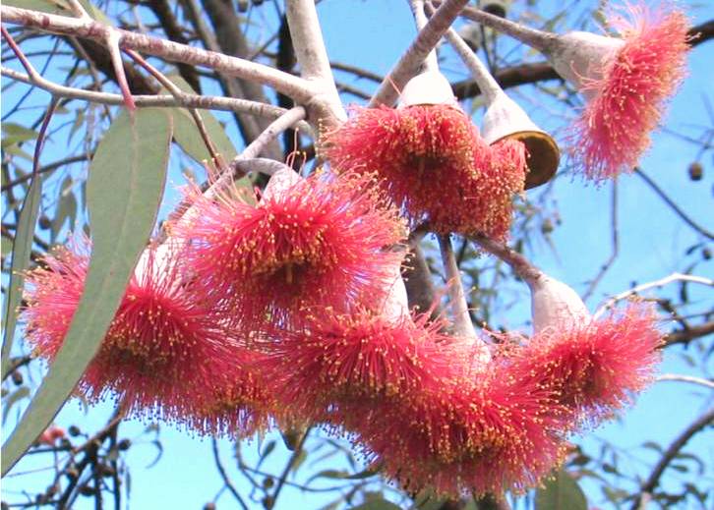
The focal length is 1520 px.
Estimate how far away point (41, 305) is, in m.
0.343
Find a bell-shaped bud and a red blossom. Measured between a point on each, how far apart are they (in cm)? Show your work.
Bell-shaped bud: at (510, 119), depth ≈ 37.4 cm
Red blossom: at (139, 336), depth ≈ 33.4 cm
Difference across the image ≈ 10.0 cm
Depth difference = 37.4 - 33.4 = 4.0 cm
Total distance = sqrt(difference across the image^2 + depth difference^2) = sqrt(10.0^2 + 4.0^2) = 10.8 cm
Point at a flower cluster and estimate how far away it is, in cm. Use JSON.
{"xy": [433, 165], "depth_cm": 35.8}
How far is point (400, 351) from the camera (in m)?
0.330
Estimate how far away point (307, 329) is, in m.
0.330
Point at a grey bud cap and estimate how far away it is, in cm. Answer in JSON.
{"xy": [582, 56], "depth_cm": 40.0}
